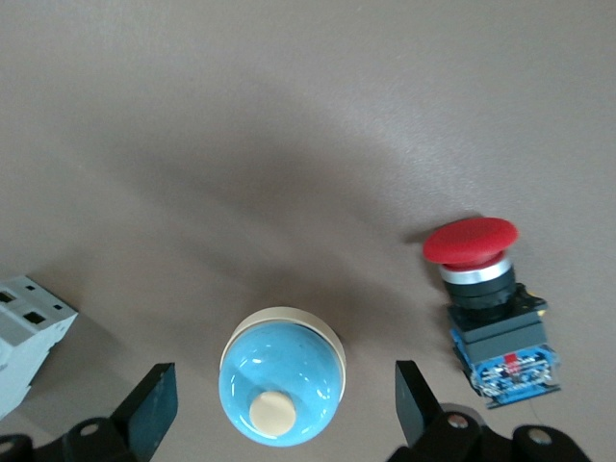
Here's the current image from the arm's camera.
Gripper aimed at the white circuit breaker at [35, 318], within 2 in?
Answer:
Nope
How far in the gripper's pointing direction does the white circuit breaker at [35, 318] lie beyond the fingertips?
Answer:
0.7 in
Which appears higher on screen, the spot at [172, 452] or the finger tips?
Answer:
The finger tips
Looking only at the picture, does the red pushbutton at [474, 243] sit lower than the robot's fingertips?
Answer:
Nope
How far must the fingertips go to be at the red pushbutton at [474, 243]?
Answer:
3.8 in
